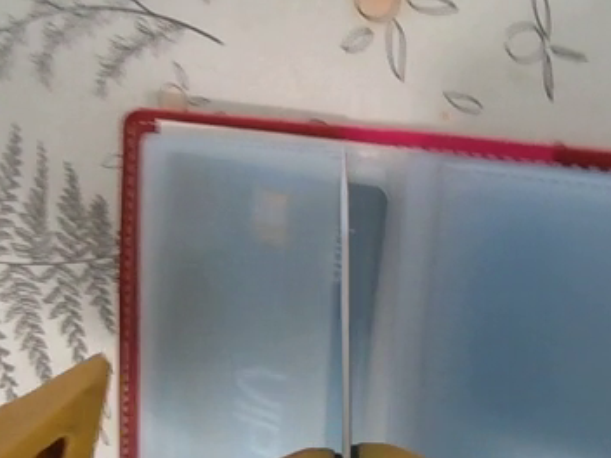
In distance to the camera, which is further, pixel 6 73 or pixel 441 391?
pixel 6 73

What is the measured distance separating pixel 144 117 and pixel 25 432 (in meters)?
0.093

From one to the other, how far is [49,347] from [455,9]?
0.150m

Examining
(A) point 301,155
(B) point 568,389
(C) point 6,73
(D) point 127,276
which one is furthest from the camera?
(C) point 6,73

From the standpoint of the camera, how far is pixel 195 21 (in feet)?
0.528

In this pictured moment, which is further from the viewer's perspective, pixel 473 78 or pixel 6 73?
pixel 6 73

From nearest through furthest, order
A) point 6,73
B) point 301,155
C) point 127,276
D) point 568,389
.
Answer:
point 568,389 < point 301,155 < point 127,276 < point 6,73

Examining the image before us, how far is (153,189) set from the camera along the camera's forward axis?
159 millimetres

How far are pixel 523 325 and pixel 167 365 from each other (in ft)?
0.288

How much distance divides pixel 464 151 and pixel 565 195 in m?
0.022

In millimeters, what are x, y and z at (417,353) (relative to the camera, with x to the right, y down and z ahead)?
(21, 23, 128)

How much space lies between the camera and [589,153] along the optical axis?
0.113 m

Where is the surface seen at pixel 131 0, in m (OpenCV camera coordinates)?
(-0.043, -0.056, 0.172)

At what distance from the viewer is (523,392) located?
0.117 m

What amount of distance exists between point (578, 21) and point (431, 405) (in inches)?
2.89

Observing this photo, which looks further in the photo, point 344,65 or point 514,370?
point 344,65

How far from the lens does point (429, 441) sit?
129 millimetres

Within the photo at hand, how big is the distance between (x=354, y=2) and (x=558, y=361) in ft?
0.260

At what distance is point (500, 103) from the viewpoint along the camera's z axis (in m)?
0.122

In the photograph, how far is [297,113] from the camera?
14.7 centimetres

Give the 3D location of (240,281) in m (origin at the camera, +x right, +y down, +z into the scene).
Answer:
(-0.014, 0.012, 0.150)

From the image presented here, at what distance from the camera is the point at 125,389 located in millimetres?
176

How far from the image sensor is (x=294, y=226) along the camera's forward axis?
14.1 centimetres
